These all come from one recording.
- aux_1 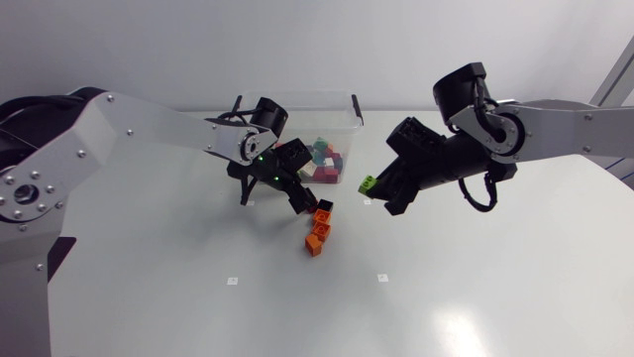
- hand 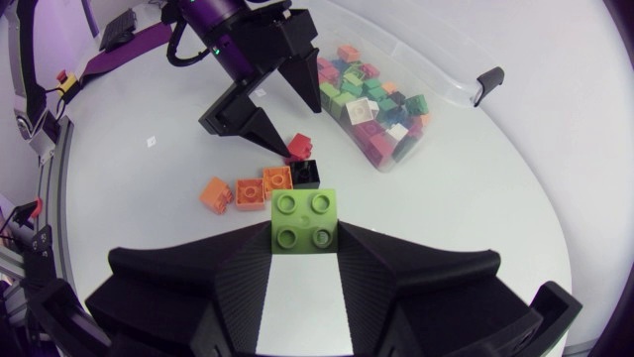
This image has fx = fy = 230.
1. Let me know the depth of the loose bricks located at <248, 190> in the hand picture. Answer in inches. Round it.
10
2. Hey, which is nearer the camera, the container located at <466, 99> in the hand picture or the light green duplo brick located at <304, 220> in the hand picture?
light green duplo brick
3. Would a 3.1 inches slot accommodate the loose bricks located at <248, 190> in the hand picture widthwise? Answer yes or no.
yes
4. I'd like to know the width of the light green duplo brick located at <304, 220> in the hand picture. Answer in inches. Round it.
1
